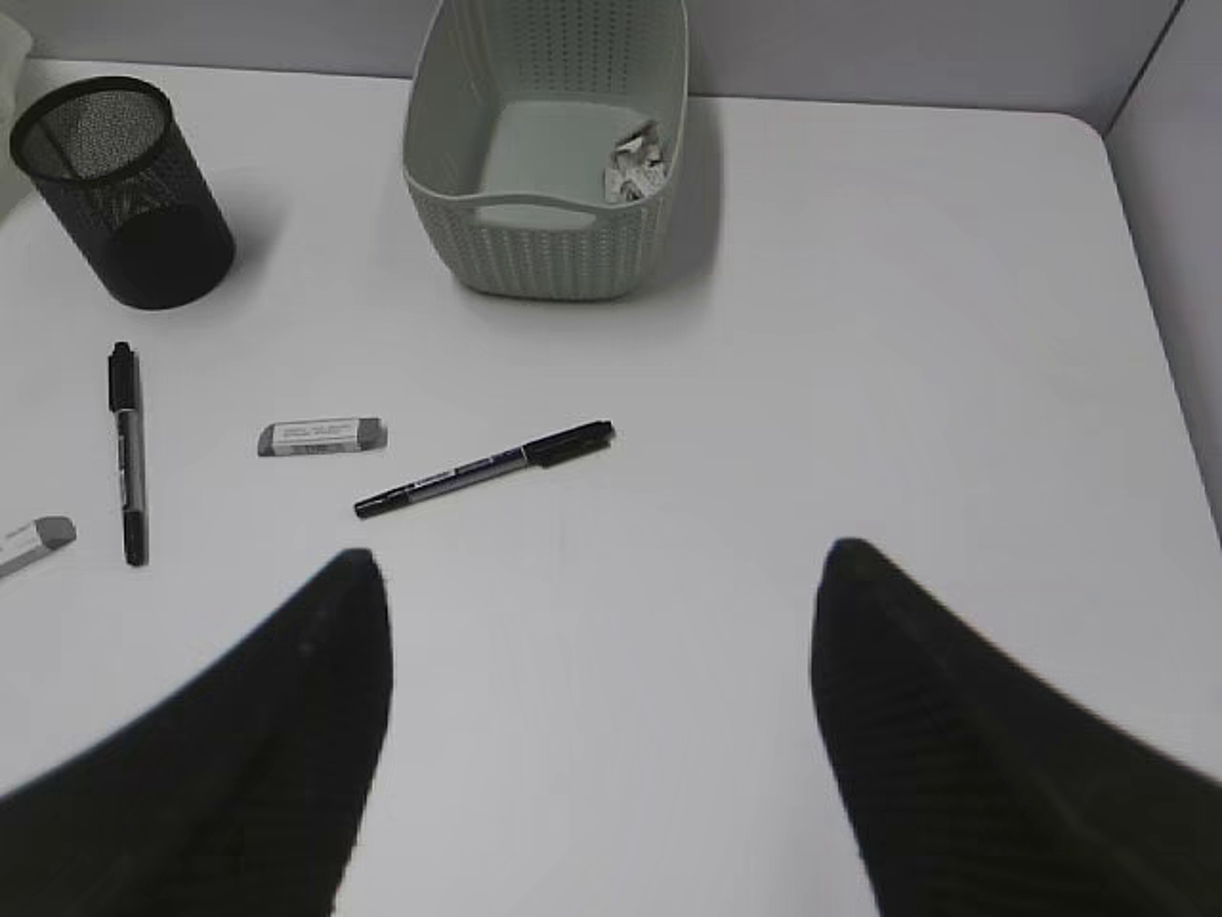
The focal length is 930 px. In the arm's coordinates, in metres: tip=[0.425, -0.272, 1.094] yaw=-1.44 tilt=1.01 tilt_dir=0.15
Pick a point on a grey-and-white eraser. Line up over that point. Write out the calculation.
Grey-and-white eraser: pixel (346, 434)
Where the gripper would land: (627, 914)
Error right in the image ≈ -0.139 m
Error up in the image ≈ 0.224 m
Image right, in the arm's axes = (cos(yaw), sin(yaw)) = (cos(-1.44), sin(-1.44)) = (0.130, -0.991)
Image up, in the arm's axes = (-sin(yaw), cos(yaw)) = (0.991, 0.130)
Move = error right · image right + error up · image up = -0.139 · (0.130, -0.991) + 0.224 · (0.991, 0.130) = (0.204, 0.167) m
New position = tip + move = (0.425, -0.272) + (0.204, 0.167) = (0.629, -0.105) m
Distance to move = √(0.204² + 0.167²) = 0.264 m
Lined up before moving (within 0.02 m)? 0.264 ≥ 0.02, so no
